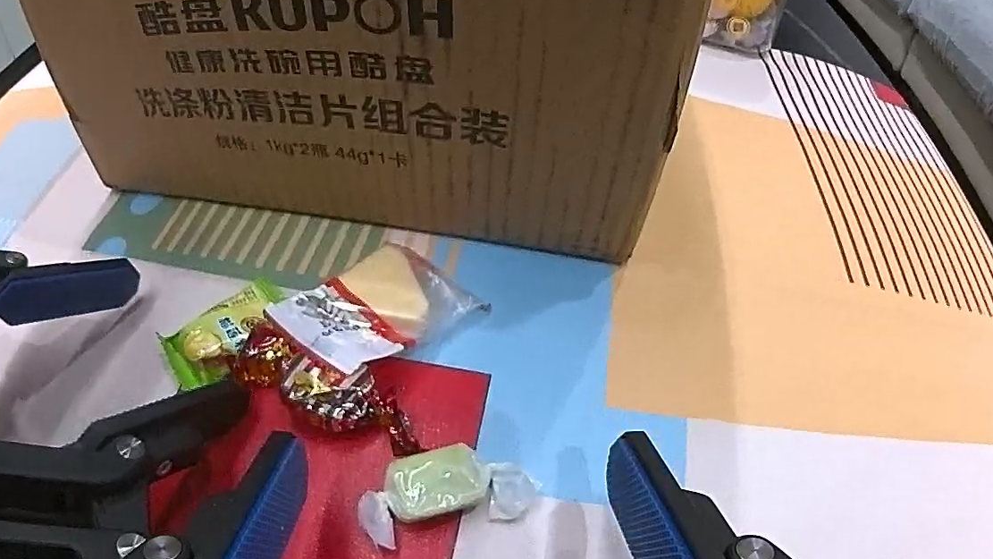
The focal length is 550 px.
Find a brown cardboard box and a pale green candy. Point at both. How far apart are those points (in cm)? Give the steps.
Brown cardboard box: at (422, 2), depth ≈ 12.7 cm
Pale green candy: at (447, 478), depth ≈ 13.9 cm
Offset in the image plane ≈ 12.3 cm
Depth offset = 13.9 - 12.7 = 1.2 cm
Total distance = sqrt(offset in the image plane^2 + depth offset^2) = sqrt(12.3^2 + 1.2^2) = 12.4 cm
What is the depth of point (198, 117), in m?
0.175
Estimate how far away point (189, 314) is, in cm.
18.4
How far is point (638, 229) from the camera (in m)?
0.179
